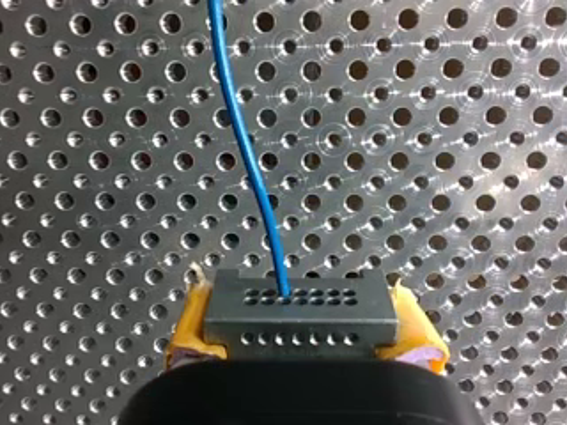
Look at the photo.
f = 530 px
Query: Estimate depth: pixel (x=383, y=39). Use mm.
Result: 231 millimeters
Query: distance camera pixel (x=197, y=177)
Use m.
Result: 0.254 meters
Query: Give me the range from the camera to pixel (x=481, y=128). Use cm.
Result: 23.7 centimeters
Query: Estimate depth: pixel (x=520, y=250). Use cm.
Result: 25.4 centimeters
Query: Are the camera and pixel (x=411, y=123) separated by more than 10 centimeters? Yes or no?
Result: yes
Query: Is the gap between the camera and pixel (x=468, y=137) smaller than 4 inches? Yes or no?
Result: no
